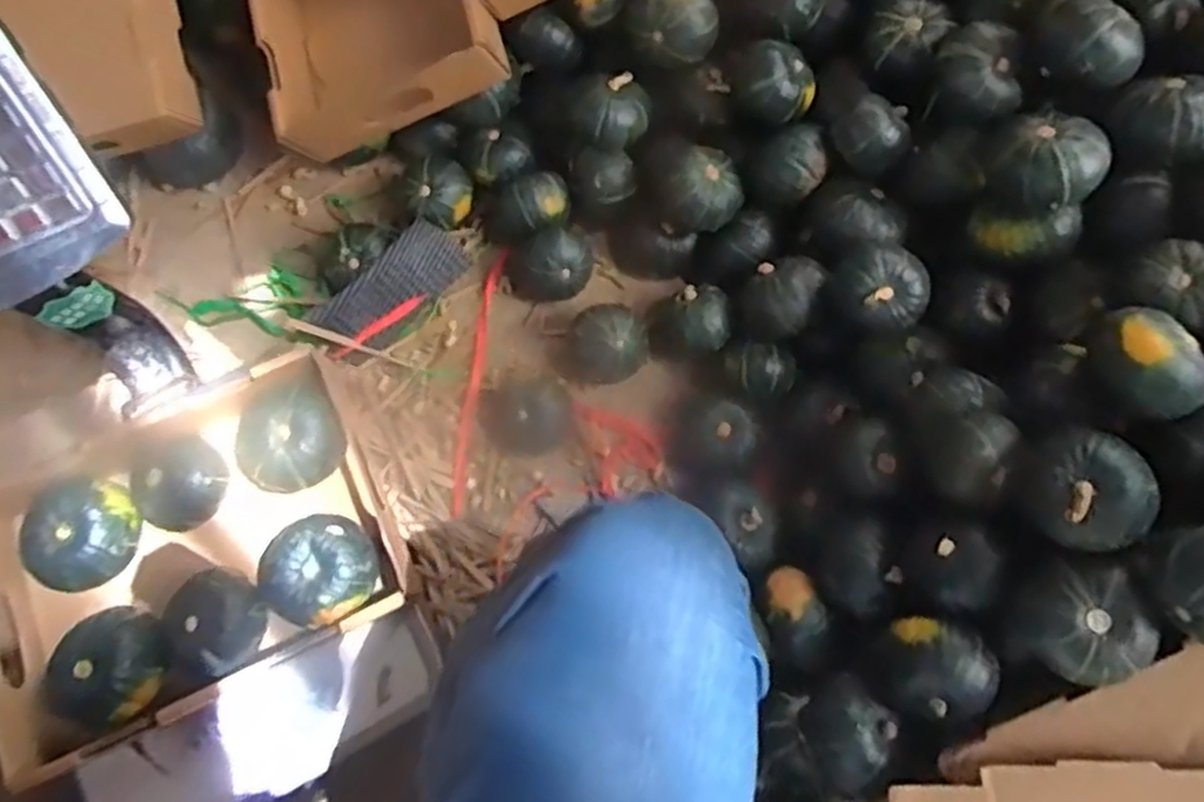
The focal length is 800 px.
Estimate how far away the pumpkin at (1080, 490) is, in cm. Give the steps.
Endpoints: (1018, 495), (1161, 494)
Physical size ~ 10.0 cm
Apparent size = sqrt((1161 - 1018)**2 + (495 - 494)**2) = 143 px
Depth = focal length * physical size / apparent size = 800 * 10.0 / 143 = 55.9 cm
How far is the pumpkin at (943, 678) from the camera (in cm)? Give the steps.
Endpoints: (871, 669), (1000, 669)
Physical size ~ 9.6 cm
Apparent size = 1000 - 871 = 129 px
Depth = focal length * physical size / apparent size = 800 * 9.6 / 129 = 59.5 cm
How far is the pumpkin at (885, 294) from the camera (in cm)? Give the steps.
Endpoints: (827, 288), (931, 288)
Physical size ~ 9.0 cm
Apparent size = 931 - 827 = 104 px
Depth = focal length * physical size / apparent size = 800 * 9.0 / 104 = 69.2 cm
